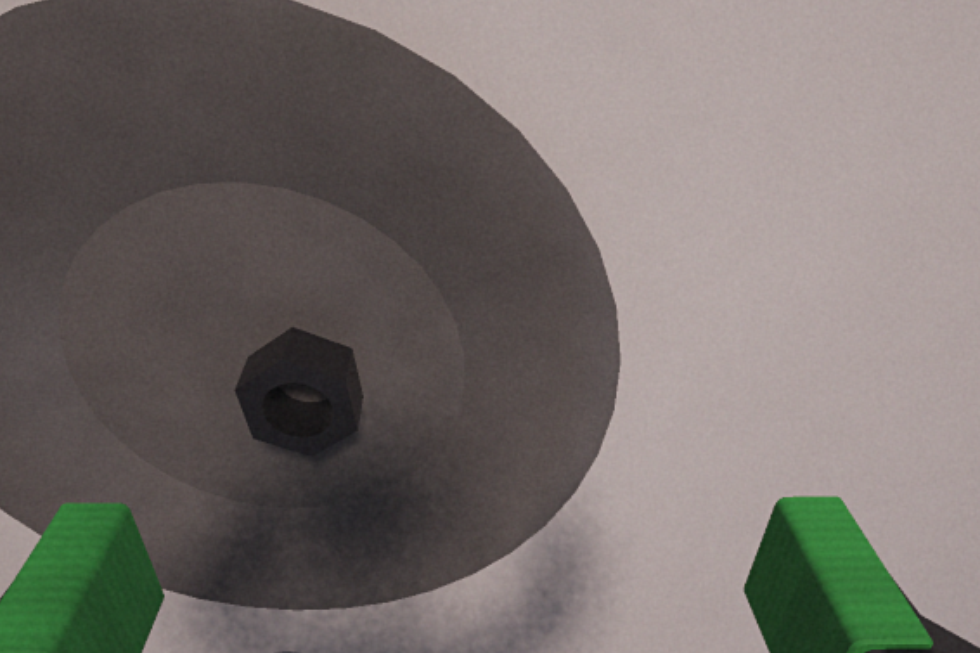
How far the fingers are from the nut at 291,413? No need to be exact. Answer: 12 centimetres
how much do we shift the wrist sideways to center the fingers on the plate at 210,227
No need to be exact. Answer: 6 centimetres left
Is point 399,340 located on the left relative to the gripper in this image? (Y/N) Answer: Y
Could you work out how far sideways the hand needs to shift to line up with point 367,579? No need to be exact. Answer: 3 centimetres left
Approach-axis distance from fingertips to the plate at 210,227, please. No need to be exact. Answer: 10 centimetres
